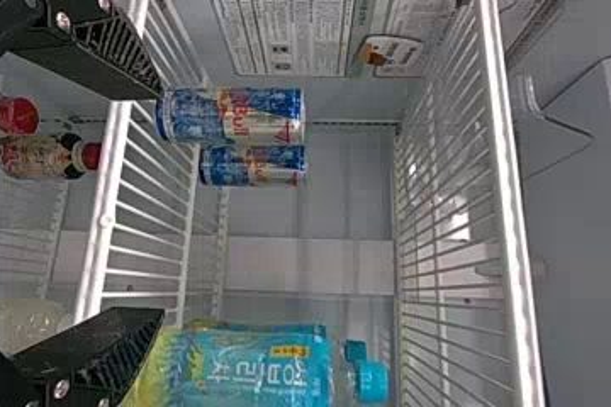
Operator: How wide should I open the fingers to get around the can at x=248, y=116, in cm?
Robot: 4.7 cm
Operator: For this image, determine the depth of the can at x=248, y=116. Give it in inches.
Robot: 12.6 in
